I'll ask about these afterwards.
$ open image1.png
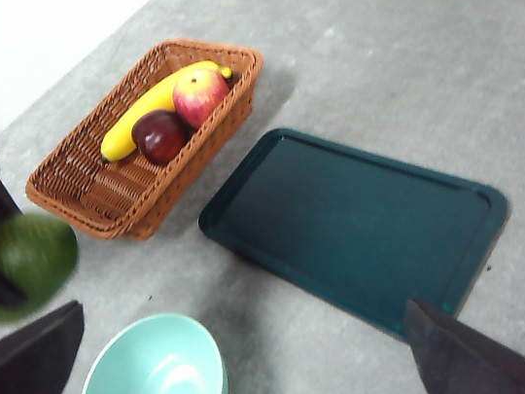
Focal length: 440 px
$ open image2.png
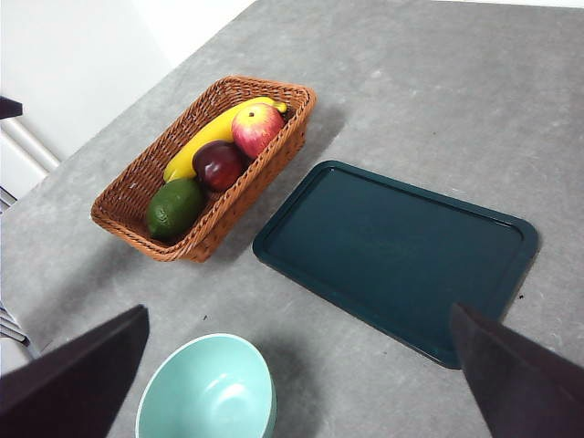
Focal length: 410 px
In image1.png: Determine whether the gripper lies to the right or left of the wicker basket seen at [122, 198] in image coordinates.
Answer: right
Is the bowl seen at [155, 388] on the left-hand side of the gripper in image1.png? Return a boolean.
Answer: true
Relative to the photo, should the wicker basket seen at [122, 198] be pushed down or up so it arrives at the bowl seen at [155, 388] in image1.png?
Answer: down
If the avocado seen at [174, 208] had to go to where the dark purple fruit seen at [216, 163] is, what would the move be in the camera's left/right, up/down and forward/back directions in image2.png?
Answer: 4.6 cm right / 5.6 cm up / 2.0 cm forward
